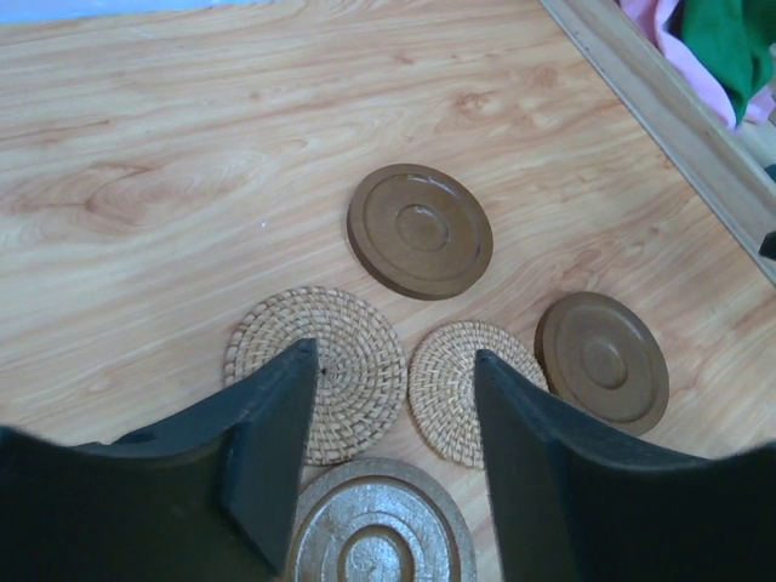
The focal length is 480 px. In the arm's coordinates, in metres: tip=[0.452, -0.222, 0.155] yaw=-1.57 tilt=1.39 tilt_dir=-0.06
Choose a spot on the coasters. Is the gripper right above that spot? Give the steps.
Coasters: at (420, 230)
Spot straight below the gripper: (323, 442)
Error right in the image: about 0.054 m
Error up in the image: about 0.151 m
Image right, in the arm's axes = (cos(yaw), sin(yaw)) = (cos(-1.57), sin(-1.57)) = (0.001, -1.000)
Image up, in the arm's axes = (-sin(yaw), cos(yaw)) = (1.000, 0.001)
Move = error right * image right + error up * image up = 0.054 * (0.001, -1.000) + 0.151 * (1.000, 0.001) = (0.151, -0.054) m
Goal = tip + move = (0.452, -0.222) + (0.151, -0.054) = (0.603, -0.276) m
Length of the move = sqrt(0.151^2 + (-0.054)^2) = 0.160 m
Lined up (within 0.02 m)? 0.160 >= 0.02, so no
